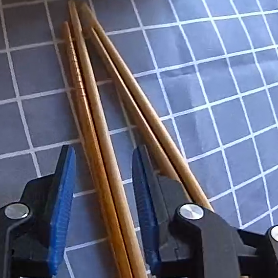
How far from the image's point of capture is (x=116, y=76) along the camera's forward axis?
16.1 centimetres

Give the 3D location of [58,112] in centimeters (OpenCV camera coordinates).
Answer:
(-4.2, -1.3, 15.2)

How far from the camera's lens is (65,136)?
0.15 metres

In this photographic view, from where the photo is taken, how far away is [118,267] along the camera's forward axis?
154 mm

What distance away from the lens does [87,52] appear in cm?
16.0

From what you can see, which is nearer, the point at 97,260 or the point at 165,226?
the point at 165,226

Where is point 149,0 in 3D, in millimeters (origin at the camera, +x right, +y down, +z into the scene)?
(8, -86, 175)

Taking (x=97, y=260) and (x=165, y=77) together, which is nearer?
(x=97, y=260)

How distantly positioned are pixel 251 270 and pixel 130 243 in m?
0.09

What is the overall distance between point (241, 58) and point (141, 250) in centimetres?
13.8

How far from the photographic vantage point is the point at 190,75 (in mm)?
179

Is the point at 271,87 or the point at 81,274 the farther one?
the point at 271,87

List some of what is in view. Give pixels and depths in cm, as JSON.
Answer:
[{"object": "chopsticks", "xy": [100, 153], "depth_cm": 15.5}]

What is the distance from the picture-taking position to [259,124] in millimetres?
193

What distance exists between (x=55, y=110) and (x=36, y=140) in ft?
0.06

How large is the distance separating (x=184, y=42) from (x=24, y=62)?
0.319 ft

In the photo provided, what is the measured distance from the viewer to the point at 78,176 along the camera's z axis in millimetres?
152

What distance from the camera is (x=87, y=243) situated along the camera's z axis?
5.95 inches
